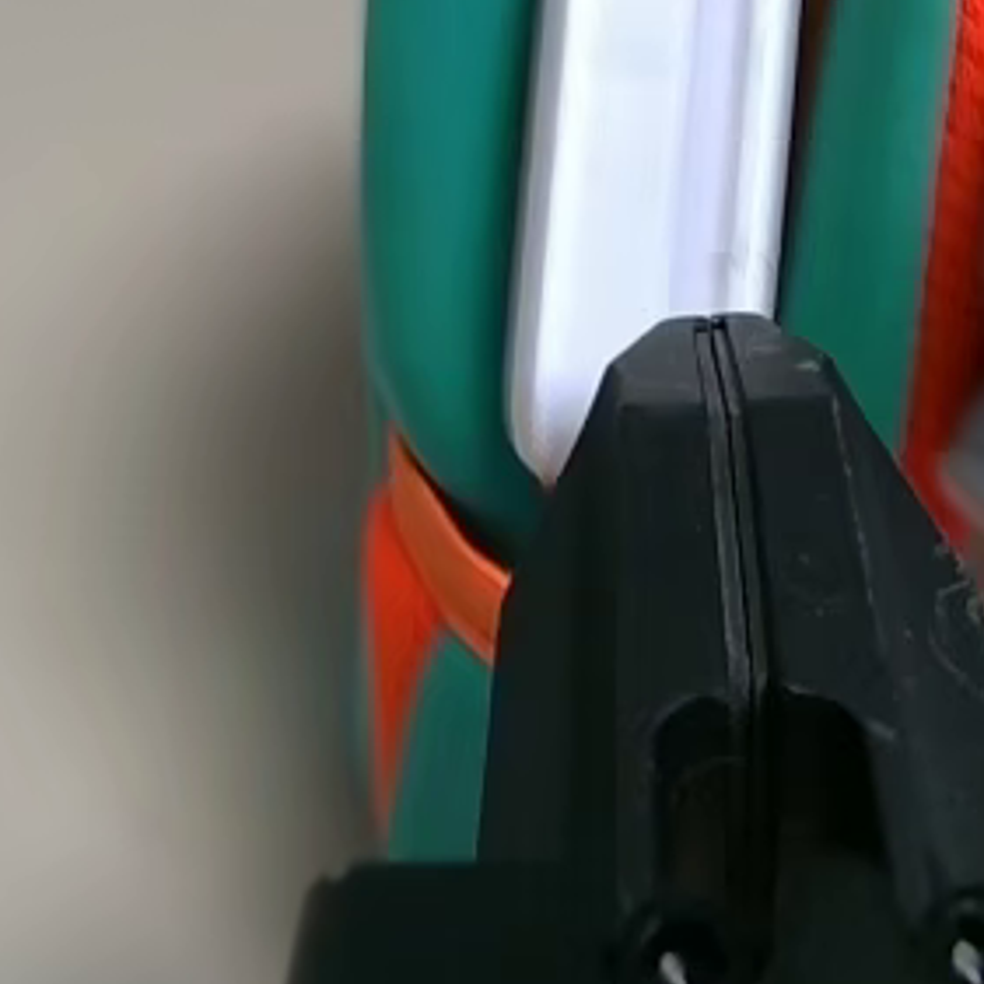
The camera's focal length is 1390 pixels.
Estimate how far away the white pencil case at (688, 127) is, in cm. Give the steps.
Real size: about 3.0 cm
Endpoints: (529, 114), (791, 137)
Size in pixels = sqrt((791 - 529)^2 + (137 - 114)^2) = 263 px
Distance from the camera = focal length * real size / size in pixels = 1390 * 3.0 / 263 = 15.9 cm
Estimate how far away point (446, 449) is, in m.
0.176
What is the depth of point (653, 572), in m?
0.088
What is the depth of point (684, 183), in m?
0.158
